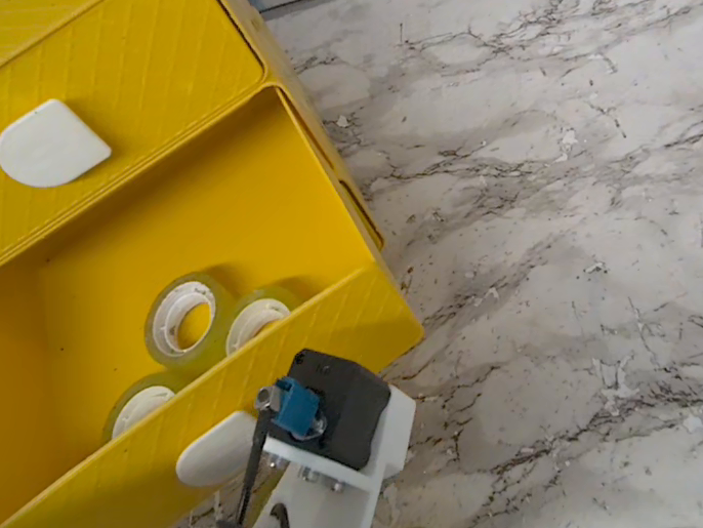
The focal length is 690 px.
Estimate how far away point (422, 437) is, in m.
0.37
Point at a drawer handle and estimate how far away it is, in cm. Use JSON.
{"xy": [47, 147], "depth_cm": 28.9}
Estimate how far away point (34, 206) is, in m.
0.31
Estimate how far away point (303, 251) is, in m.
0.37
